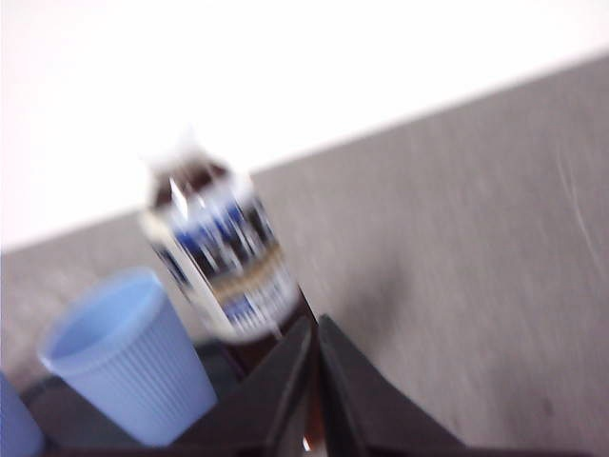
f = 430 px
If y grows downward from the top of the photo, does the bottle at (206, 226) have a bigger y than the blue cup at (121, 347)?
no
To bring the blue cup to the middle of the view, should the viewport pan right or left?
left
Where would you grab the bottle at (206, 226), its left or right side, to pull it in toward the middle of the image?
right
